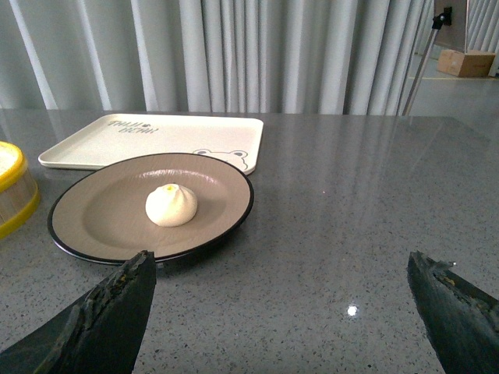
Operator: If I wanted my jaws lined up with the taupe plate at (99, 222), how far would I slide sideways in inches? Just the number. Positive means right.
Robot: -7.0
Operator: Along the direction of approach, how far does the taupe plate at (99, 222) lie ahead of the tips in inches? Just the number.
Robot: 8.1
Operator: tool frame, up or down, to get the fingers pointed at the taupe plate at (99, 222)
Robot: down
